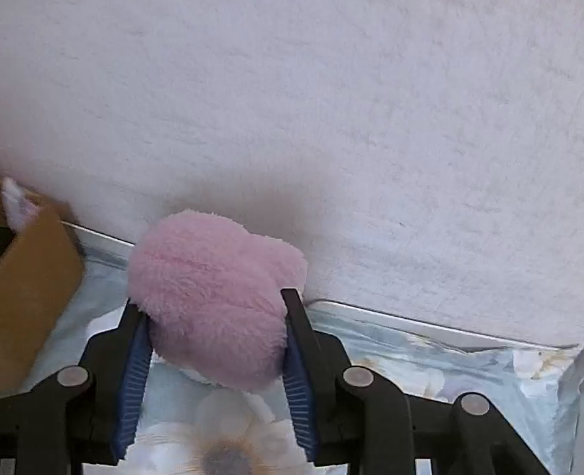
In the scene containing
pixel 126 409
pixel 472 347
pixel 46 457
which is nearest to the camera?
pixel 46 457

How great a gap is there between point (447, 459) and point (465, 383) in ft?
0.785

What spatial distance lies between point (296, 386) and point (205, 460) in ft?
0.617

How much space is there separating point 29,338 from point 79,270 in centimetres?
8.1

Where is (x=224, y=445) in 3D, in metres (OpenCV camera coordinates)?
(-0.039, 0.141, 0.243)

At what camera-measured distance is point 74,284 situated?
316 mm

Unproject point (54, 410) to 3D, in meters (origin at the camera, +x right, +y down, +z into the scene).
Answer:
(-0.044, 0.035, 0.063)

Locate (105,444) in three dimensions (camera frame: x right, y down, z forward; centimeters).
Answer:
(-3.3, 4.1, 6.4)

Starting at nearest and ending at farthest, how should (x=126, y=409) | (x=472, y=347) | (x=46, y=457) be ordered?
1. (x=46, y=457)
2. (x=126, y=409)
3. (x=472, y=347)

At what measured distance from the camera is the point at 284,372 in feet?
0.360

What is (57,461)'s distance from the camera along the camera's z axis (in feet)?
0.171

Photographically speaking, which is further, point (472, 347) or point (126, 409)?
point (472, 347)

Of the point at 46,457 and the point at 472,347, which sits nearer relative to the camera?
the point at 46,457

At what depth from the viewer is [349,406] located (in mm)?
81

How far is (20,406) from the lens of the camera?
6.5 cm

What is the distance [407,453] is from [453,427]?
18mm

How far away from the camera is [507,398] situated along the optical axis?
0.271m

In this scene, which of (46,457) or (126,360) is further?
(126,360)

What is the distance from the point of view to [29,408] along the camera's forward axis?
0.062m

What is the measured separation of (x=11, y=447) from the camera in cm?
5.9

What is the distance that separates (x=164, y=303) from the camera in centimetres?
10.9

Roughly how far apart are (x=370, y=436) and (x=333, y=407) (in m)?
0.014
